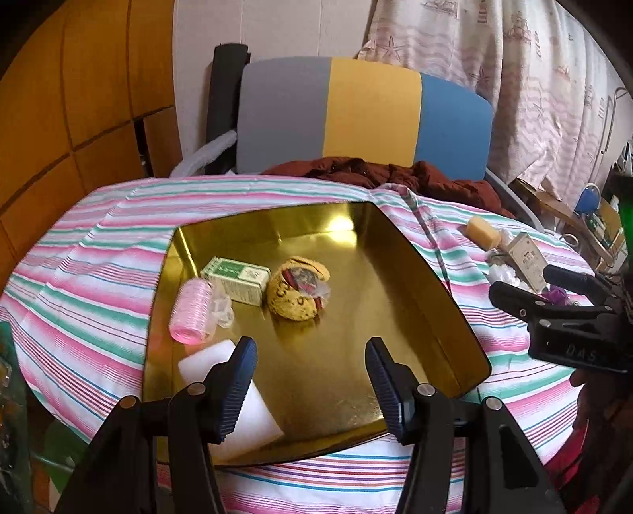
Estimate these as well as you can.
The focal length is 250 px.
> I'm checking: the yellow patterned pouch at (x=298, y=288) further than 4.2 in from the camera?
Yes
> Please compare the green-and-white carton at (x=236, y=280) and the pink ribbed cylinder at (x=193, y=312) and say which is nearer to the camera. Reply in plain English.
Of the green-and-white carton at (x=236, y=280) and the pink ribbed cylinder at (x=193, y=312), nearest the camera position is the pink ribbed cylinder.
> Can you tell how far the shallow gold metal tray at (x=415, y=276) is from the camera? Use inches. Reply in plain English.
Seen from the camera, the shallow gold metal tray at (x=415, y=276) lies at a depth of 10.3 in.
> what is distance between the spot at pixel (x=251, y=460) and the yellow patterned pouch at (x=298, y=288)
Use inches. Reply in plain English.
From the spot at pixel (x=251, y=460) to the yellow patterned pouch at (x=298, y=288) it is 6.0 in.
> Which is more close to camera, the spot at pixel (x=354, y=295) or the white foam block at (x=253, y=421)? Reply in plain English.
Of the spot at pixel (x=354, y=295) and the white foam block at (x=253, y=421), the camera is closer to the white foam block at (x=253, y=421).
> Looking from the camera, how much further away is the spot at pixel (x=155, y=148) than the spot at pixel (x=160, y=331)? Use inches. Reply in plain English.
The spot at pixel (x=155, y=148) is farther from the camera than the spot at pixel (x=160, y=331) by 30.9 in.
